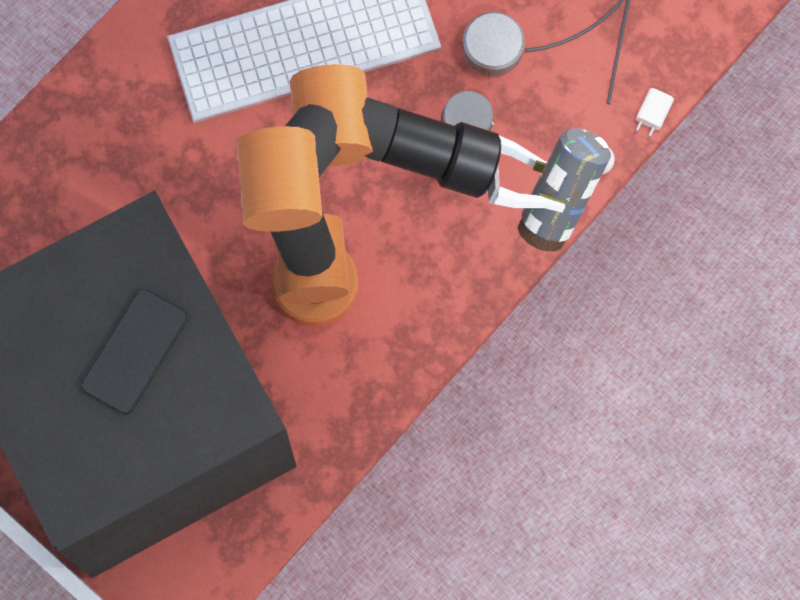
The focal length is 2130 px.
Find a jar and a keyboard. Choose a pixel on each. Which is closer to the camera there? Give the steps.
Jar: pixel (566, 184), depth ≈ 250.9 cm
Keyboard: pixel (293, 43), depth ≈ 295.4 cm
Comparison: 250.9 < 295.4
Closer: jar
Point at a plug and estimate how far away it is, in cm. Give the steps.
Position in the image: (654, 110)
Edge pixels: (646, 125), (662, 92)
Apparent span = √((662 − 646)² + (125 − 92)²) = 37 px
Physical span ≈ 5.2 cm
Distance from the camera = focal length × physical span ÷ apparent span = 2130 × 5.2 ÷ 37 = 299.4 cm
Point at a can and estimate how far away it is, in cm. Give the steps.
Position in the image: (493, 43)
Edge pixels: (493, 11), (493, 75)
Apparent span = 75 − 11 = 64 px
Physical span ≈ 9.0 cm
Distance from the camera = focal length × physical span ÷ apparent span = 2130 × 9.0 ÷ 64 = 299.5 cm
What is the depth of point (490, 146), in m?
2.50
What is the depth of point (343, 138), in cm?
243.9
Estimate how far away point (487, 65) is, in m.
2.92
